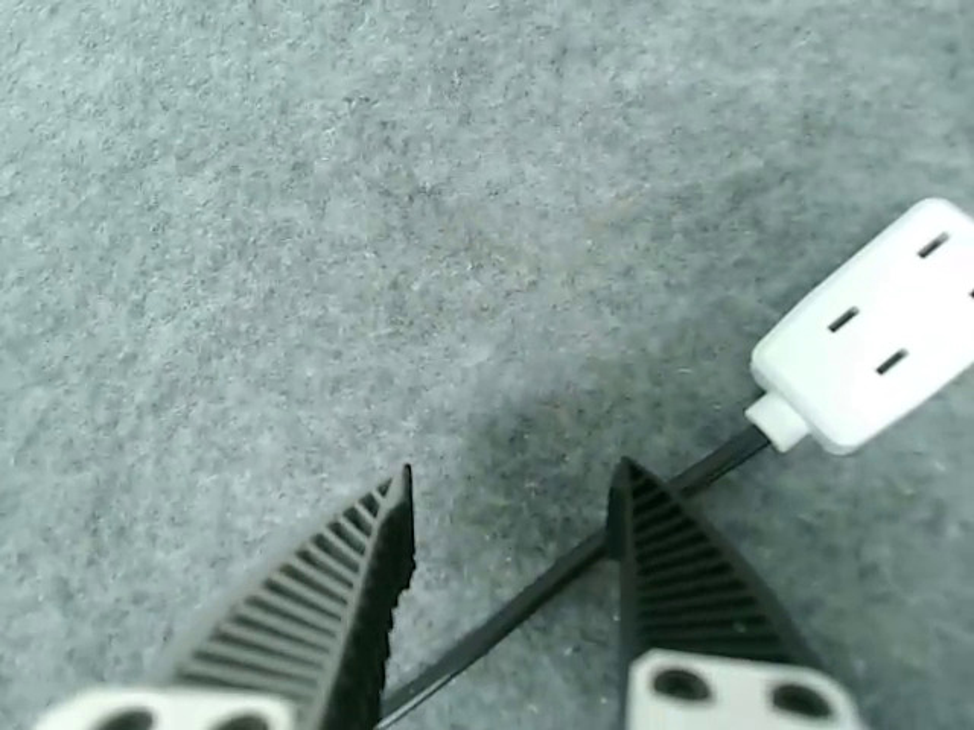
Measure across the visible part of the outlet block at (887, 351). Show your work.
Physical size ≈ 3.0 cm
Edges: (825, 278), (928, 399)
Size in pixels = √((928 − 825)² + (399 − 278)²) = 159 px
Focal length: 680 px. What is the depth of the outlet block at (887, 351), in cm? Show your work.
Depth = focal length × physical size ÷ size in pixels = 680 × 3.0 ÷ 159 = 12.8 cm
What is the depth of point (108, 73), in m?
0.275
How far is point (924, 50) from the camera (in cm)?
17.2
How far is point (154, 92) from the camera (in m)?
0.262
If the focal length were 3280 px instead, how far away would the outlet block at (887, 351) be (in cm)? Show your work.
Depth = focal length × physical size ÷ size in pixels = 3280 × 3.0 ÷ 159 = 61.9 cm
